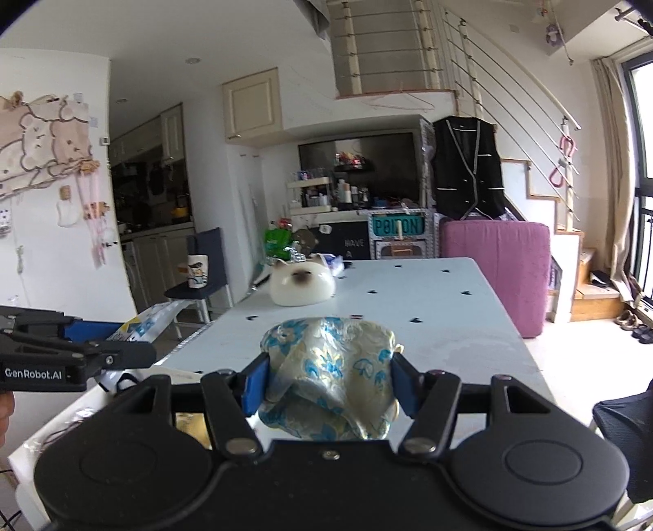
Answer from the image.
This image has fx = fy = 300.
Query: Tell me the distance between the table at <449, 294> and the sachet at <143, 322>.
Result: Approximately 0.71 m
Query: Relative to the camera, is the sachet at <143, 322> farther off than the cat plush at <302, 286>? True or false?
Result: False
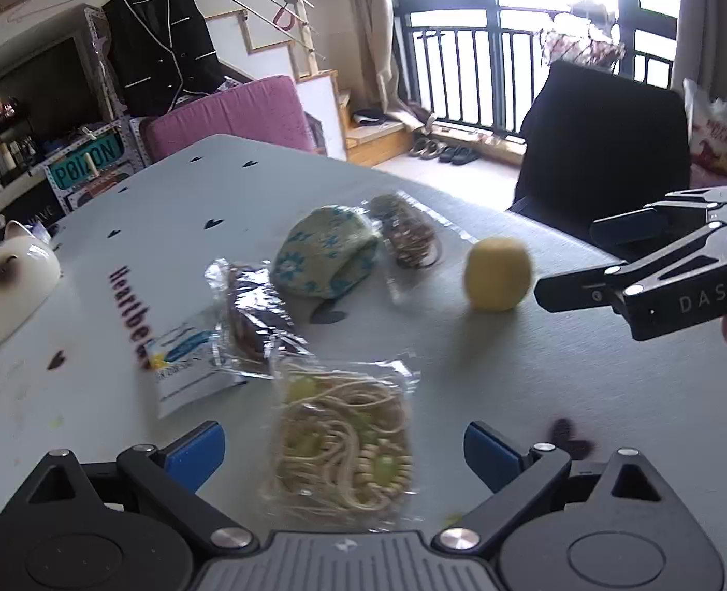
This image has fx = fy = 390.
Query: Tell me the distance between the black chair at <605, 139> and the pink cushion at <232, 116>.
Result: Approximately 1.47 m
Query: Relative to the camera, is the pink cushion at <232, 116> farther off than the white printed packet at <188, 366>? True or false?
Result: True
